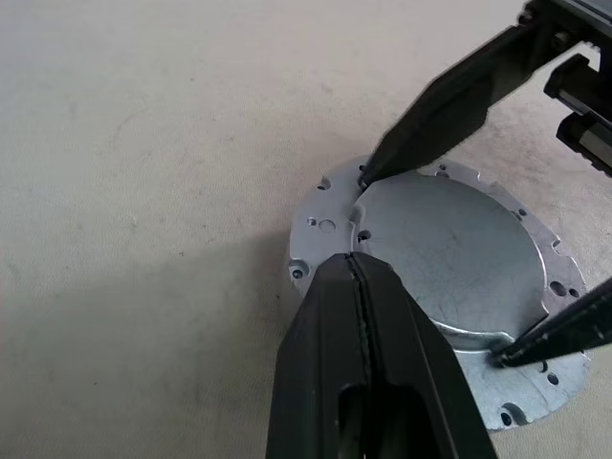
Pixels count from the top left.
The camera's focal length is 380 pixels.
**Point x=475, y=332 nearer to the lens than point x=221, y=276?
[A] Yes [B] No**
[A] Yes

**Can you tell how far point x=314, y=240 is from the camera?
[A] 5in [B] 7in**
[A] 5in

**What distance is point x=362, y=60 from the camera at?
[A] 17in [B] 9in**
[B] 9in

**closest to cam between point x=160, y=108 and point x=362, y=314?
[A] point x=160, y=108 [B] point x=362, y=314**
[B] point x=362, y=314

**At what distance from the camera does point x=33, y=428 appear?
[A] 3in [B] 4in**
[B] 4in

